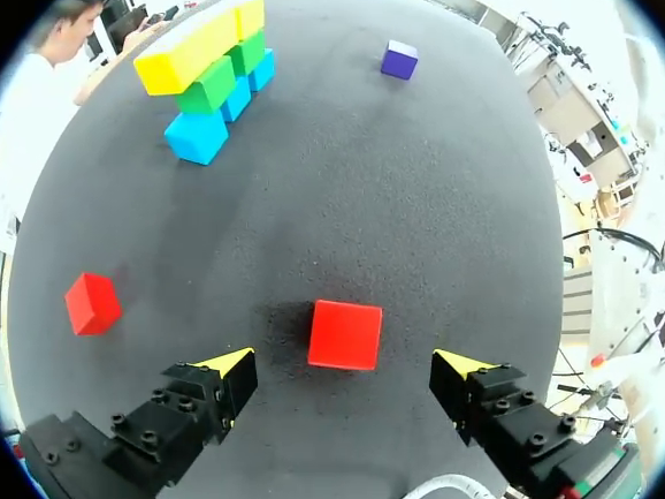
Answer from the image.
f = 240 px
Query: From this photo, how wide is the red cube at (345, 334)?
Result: about 3 centimetres
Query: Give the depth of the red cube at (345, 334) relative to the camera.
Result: about 10 centimetres
